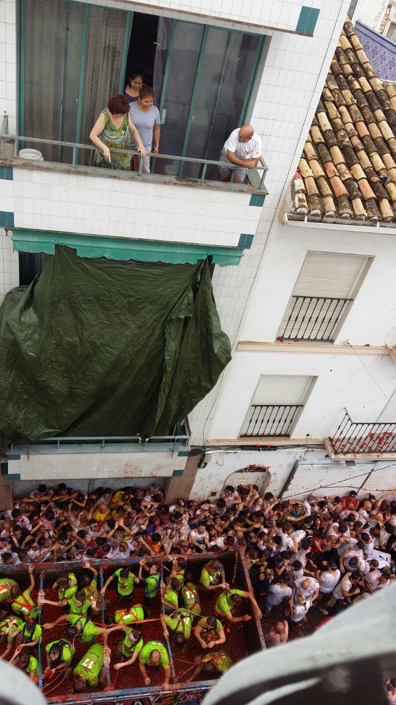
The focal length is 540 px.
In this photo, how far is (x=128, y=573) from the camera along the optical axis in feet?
36.0

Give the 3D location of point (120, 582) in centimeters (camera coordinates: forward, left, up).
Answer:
(1114, 160, -474)

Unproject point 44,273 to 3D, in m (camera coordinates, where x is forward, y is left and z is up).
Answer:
(8.23, 2.34, 1.20)

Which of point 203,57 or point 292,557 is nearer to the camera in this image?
point 203,57

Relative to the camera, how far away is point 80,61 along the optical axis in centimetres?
720

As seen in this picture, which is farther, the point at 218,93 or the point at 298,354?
the point at 298,354

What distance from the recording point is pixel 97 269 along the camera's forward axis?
27.3ft

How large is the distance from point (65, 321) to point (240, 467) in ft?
22.1

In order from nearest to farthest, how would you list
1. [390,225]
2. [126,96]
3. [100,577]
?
[126,96] → [390,225] → [100,577]

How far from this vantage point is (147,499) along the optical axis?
43.1 feet

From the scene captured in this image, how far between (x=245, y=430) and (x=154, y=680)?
550cm

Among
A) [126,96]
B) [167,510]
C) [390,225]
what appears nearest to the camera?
[126,96]

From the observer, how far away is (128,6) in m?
6.71

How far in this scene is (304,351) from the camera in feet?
37.9

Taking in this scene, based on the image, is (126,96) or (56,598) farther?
(56,598)

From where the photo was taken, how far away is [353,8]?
46.9ft

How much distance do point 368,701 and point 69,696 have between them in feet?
31.2

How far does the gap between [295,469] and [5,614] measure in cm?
739

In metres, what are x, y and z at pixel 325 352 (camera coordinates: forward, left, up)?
(11.70, -2.76, 0.00)

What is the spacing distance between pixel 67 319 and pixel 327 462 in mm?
8335

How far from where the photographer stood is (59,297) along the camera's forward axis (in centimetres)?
842

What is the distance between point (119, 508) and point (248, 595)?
11.6 feet

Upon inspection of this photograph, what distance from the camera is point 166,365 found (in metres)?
9.34
